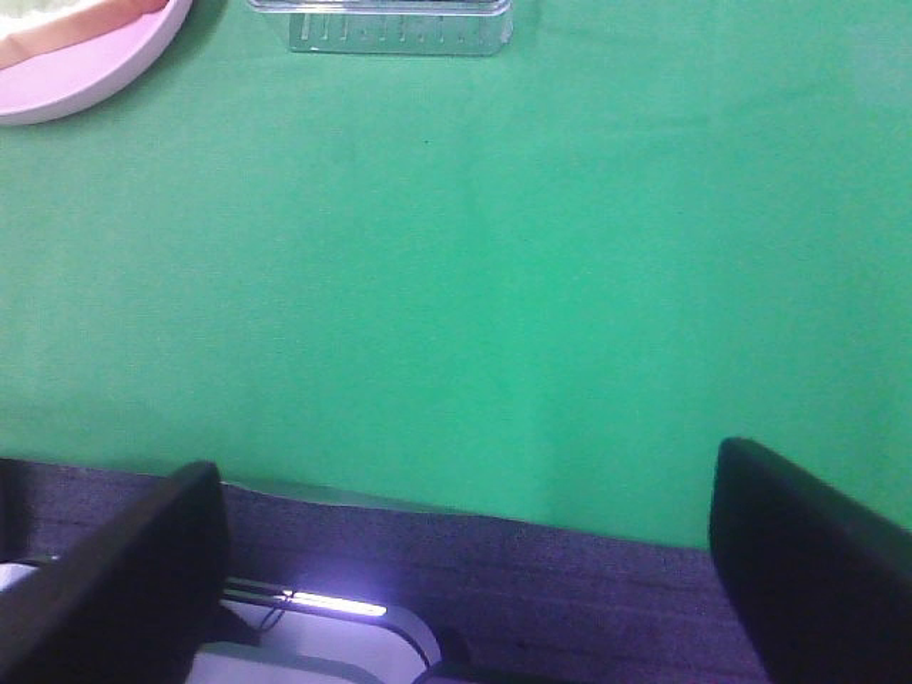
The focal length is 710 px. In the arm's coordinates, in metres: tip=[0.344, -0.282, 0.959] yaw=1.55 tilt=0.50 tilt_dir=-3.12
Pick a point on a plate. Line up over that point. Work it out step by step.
Plate: at (49, 86)
Going straight down, the gripper lands at: (455, 443)
Gap right in the image ≈ -0.224 m
Gap up in the image ≈ 0.191 m
Image right, in the arm's axes = (cos(yaw), sin(yaw)) = (cos(1.55), sin(1.55)) = (0.021, 1.000)
Image up, in the arm's axes = (-sin(yaw), cos(yaw)) = (-1.000, 0.021)
Move = gap right × image right + gap up × image up = -0.224 × (0.021, 1.000) + 0.191 × (-1.000, 0.021) = (-0.196, -0.220) m
New position = tip + move = (0.344, -0.282) + (-0.196, -0.220) = (0.148, -0.502) m
Length of the move = √((-0.196)² + (-0.220)²) = 0.295 m
Lined up before moving (within 0.02 m)? 0.295 ≥ 0.02, so no
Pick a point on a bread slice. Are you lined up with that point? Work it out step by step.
Bread slice: at (36, 27)
Going straight down, the gripper lands at: (455, 443)
Gap right in the image ≈ -0.227 m
Gap up in the image ≈ 0.218 m
Image right, in the arm's axes = (cos(yaw), sin(yaw)) = (cos(1.55), sin(1.55)) = (0.021, 1.000)
Image up, in the arm's axes = (-sin(yaw), cos(yaw)) = (-1.000, 0.021)
Move = gap right × image right + gap up × image up = -0.227 × (0.021, 1.000) + 0.218 × (-1.000, 0.021) = (-0.223, -0.222) m
New position = tip + move = (0.344, -0.282) + (-0.223, -0.222) = (0.121, -0.504) m
Length of the move = √((-0.223)² + (-0.222)²) = 0.315 m
Lined up (within 0.02 m)? 0.315 ≥ 0.02, so no
